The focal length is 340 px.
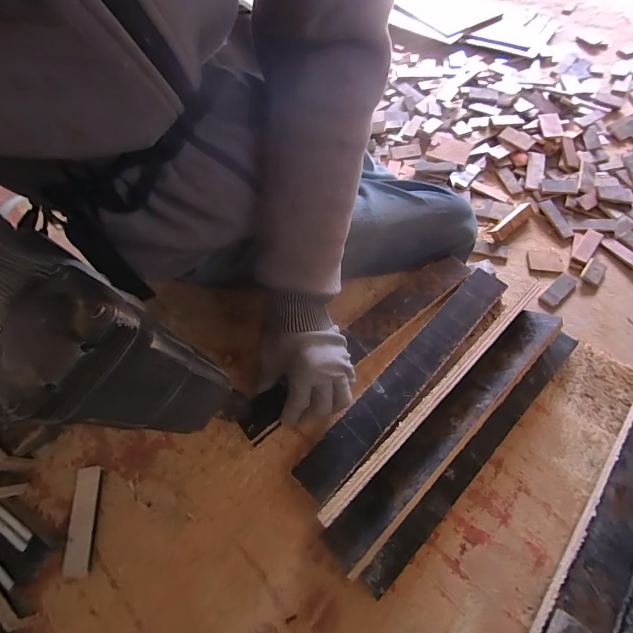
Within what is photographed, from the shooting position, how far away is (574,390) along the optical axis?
416 millimetres

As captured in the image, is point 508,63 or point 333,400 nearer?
point 333,400

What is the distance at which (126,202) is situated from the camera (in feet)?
1.052

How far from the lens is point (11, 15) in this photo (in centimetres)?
13.6

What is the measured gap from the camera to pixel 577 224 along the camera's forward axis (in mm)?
1310

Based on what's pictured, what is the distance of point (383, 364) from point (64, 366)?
1.137 feet

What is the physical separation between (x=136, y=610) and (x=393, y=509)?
26.5 cm

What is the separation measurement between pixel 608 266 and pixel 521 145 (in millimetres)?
641

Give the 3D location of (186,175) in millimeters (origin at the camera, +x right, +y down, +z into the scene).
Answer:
(-128, -139, 337)

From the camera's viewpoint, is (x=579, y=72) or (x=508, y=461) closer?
(x=508, y=461)

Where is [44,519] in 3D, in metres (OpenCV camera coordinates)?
(-0.298, 0.223, 0.375)

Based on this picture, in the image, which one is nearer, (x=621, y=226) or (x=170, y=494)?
(x=170, y=494)

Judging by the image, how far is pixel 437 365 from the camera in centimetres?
42.3

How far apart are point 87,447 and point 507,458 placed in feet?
1.610

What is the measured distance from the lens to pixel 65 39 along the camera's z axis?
0.498ft

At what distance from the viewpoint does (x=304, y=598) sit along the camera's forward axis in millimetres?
327

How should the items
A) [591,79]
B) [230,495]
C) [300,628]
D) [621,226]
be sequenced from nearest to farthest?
[300,628] < [230,495] < [621,226] < [591,79]

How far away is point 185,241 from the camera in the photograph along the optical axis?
14.09 inches

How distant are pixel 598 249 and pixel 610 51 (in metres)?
1.356

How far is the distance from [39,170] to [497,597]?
56.3 centimetres

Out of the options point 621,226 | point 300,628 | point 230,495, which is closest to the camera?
point 300,628

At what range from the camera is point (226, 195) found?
0.354 m

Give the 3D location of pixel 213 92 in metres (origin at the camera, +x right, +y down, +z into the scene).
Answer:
(-0.099, -0.215, 0.329)
